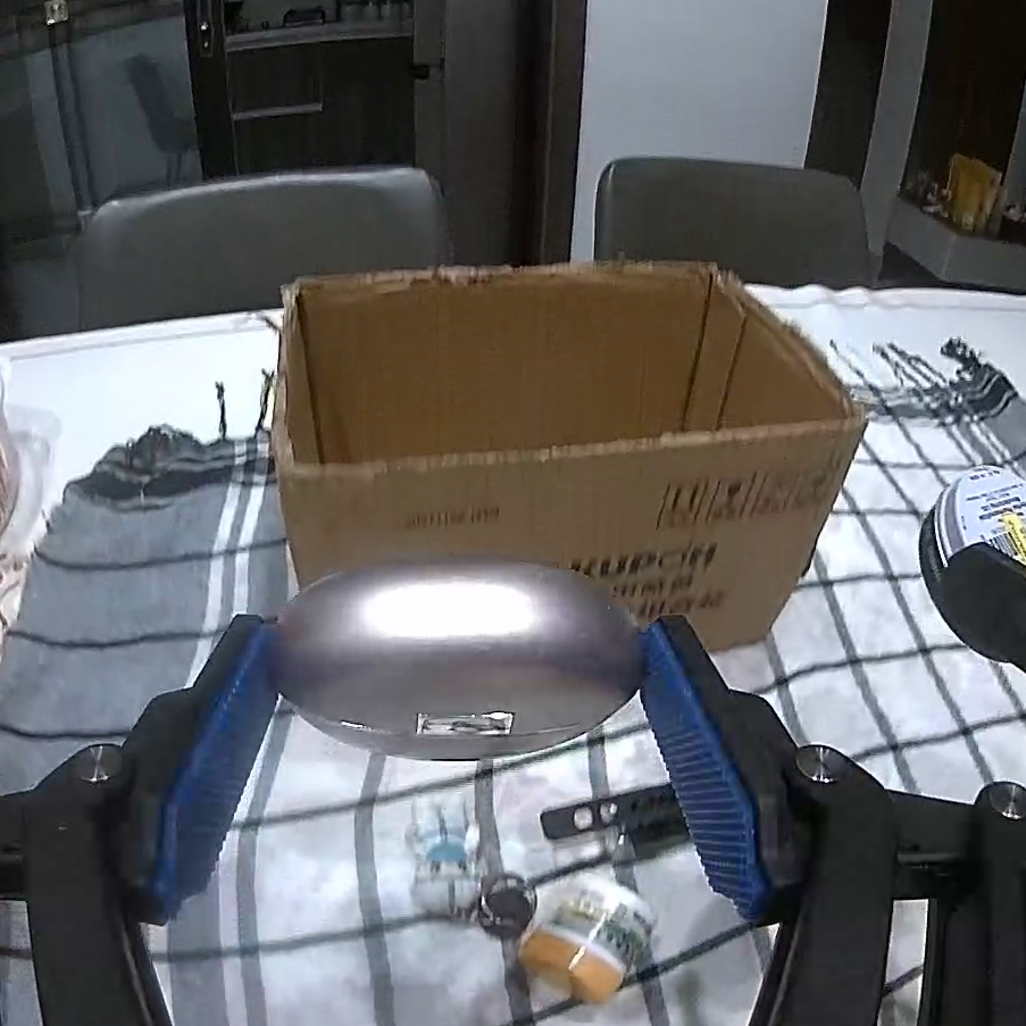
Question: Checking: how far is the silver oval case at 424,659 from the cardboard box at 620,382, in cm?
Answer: 31.6 centimeters.

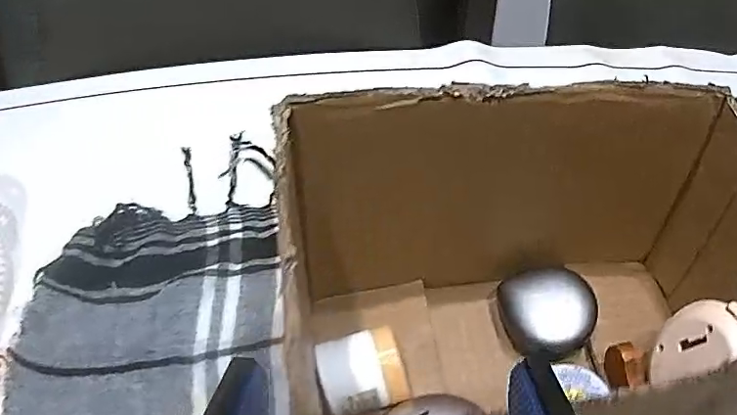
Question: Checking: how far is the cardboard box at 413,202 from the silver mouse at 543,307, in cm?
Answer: 9.6 centimeters.

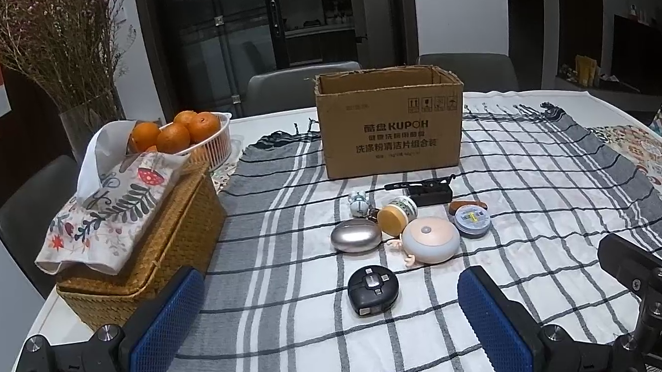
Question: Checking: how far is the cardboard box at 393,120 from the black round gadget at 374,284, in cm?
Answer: 25.9 centimeters.

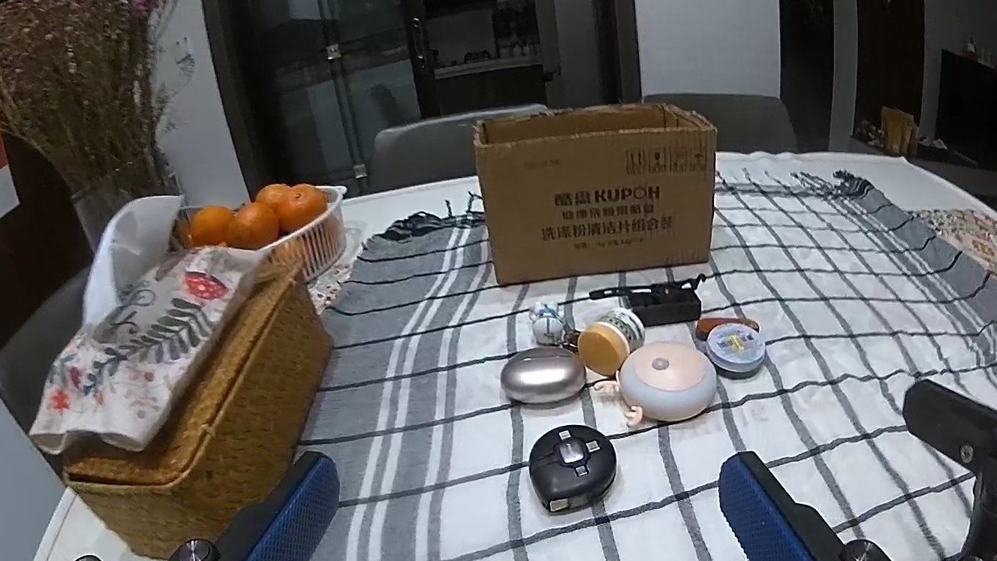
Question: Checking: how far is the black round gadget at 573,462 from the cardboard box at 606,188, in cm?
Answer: 26.3 centimeters.

